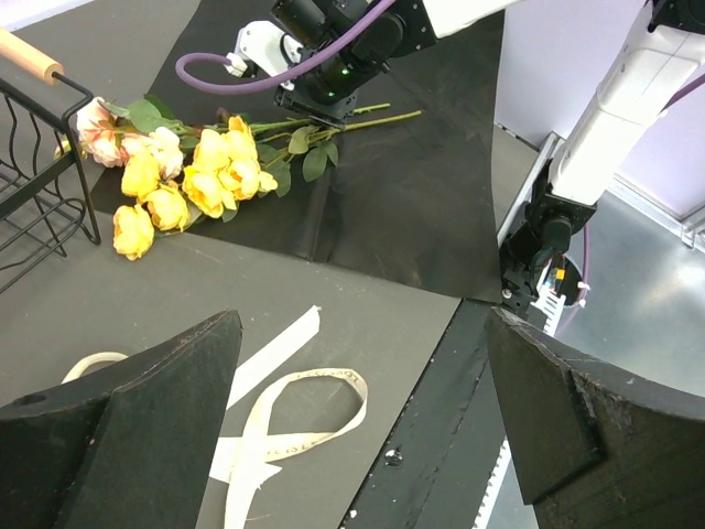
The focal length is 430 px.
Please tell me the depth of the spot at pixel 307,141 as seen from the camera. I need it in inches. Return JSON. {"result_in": 23.3}
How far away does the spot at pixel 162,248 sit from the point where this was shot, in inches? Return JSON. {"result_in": 19.1}
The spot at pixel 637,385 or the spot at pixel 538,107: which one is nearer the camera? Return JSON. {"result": "spot at pixel 637,385"}
